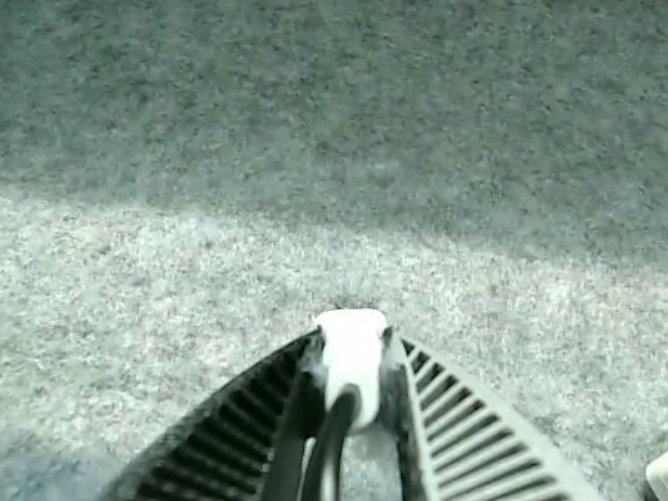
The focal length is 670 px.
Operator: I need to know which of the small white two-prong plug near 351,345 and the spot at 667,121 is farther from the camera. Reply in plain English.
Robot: Comparing how far the small white two-prong plug near 351,345 and the spot at 667,121 are from the camera, the farther is the spot at 667,121.
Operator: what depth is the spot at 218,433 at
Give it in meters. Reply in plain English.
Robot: The estimated depth of the spot at 218,433 from the camera is 0.103 meters.
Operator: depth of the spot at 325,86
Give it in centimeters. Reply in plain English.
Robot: Measured from the camera, the spot at 325,86 is 24.9 centimeters away.
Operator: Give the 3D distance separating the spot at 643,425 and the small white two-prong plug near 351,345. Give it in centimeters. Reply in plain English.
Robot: The spot at 643,425 and the small white two-prong plug near 351,345 are 11.8 centimeters apart.
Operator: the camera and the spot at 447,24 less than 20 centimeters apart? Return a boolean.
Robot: false
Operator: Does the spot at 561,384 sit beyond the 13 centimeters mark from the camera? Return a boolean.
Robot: true
